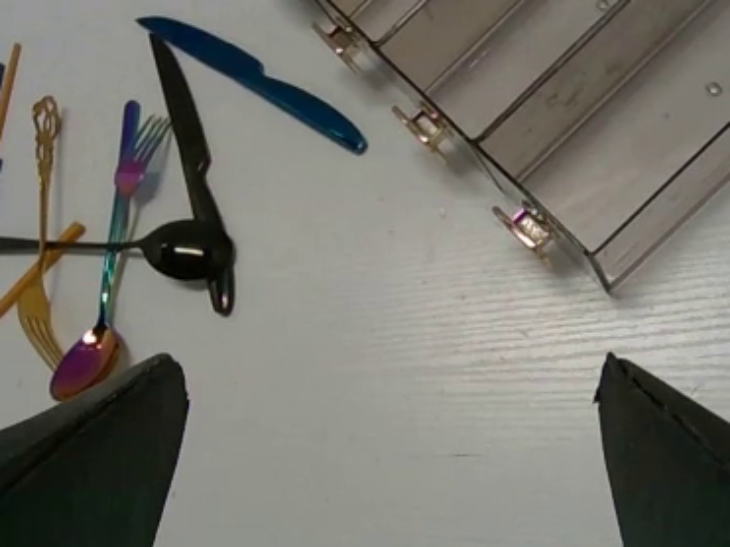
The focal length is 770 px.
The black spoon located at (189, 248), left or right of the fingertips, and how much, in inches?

left: 5.2in

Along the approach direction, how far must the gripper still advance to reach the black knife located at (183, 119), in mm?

317mm

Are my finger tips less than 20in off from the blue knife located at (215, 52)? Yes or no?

yes

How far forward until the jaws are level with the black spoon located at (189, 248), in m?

0.223m

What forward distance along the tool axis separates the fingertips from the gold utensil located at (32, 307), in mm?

226mm

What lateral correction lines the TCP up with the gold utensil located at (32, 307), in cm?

left: 25.3cm

